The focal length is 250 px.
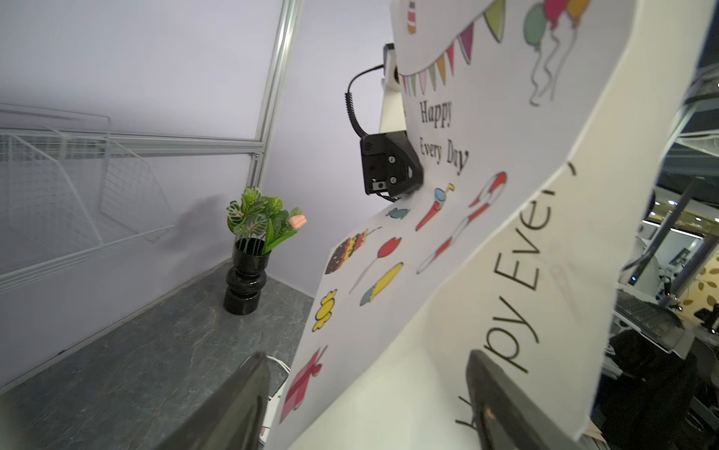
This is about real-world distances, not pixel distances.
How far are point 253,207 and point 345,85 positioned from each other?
0.42 meters

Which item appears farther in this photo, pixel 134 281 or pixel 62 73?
pixel 134 281

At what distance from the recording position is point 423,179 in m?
0.22

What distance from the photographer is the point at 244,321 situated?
0.68 m

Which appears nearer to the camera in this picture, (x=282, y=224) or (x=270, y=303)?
(x=282, y=224)

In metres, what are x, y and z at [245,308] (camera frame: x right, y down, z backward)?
(-0.321, 0.223, -0.692)

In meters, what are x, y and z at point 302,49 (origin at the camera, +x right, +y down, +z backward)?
(-0.178, -0.478, -0.749)

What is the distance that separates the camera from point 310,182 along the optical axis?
81.9 cm

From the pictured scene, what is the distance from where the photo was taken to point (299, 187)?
2.723ft

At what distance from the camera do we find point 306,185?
0.82 metres

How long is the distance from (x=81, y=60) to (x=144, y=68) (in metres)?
0.09

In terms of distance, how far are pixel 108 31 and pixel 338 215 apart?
23.24 inches

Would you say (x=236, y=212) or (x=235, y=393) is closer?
(x=235, y=393)

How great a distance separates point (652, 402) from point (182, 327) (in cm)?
231.6

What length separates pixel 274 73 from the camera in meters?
0.76

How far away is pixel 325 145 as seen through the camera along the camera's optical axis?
788mm

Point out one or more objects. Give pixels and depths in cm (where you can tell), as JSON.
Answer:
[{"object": "black vase", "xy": [248, 280], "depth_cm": 67.0}, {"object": "bag", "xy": [485, 195]}]

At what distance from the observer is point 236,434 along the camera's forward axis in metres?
0.07
